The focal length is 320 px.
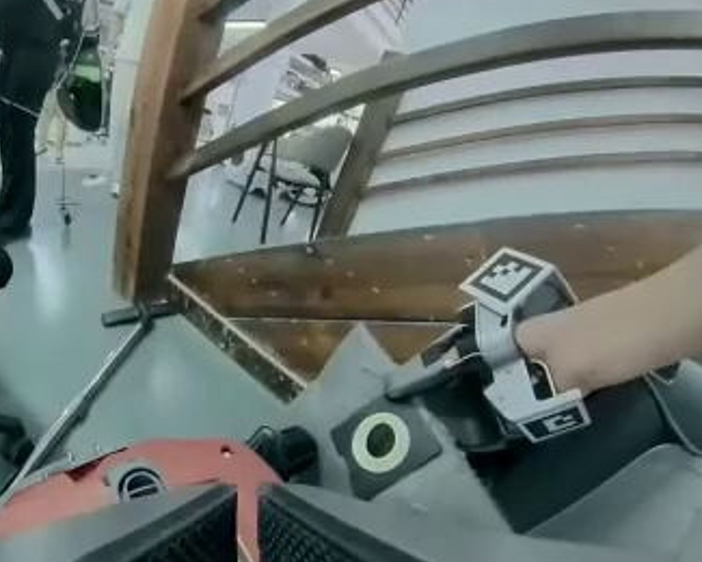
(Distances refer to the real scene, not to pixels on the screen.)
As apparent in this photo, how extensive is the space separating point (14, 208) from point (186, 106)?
96.2cm

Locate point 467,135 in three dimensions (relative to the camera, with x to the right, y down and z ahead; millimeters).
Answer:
(665, -801, 1817)

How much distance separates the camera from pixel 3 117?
2.459 feet

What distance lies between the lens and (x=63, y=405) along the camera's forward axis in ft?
1.702

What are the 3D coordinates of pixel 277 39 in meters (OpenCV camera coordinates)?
(-0.125, -0.520, 0.622)

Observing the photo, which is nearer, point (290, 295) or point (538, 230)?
point (538, 230)

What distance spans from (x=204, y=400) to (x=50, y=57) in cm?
139.6

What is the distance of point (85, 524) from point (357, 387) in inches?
12.96

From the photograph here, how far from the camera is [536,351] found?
0.880 feet

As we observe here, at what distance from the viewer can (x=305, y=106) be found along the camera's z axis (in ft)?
2.066

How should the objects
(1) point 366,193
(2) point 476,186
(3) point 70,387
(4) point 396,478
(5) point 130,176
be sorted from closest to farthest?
1. (4) point 396,478
2. (3) point 70,387
3. (5) point 130,176
4. (2) point 476,186
5. (1) point 366,193

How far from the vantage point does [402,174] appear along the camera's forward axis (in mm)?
2005

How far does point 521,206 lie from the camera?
174.9 centimetres

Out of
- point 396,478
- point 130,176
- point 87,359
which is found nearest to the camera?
point 396,478

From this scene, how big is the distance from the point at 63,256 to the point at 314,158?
1441 millimetres

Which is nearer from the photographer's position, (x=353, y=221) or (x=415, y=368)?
(x=415, y=368)

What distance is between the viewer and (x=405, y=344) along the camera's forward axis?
725mm

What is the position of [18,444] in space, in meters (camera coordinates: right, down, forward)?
(-0.608, 0.302, 0.356)

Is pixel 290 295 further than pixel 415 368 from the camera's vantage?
Yes

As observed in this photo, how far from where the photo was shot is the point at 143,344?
0.825 m

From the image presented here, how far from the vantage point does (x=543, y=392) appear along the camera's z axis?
24.9 centimetres

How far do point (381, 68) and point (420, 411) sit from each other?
0.556m

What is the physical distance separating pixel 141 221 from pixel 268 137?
0.467 m
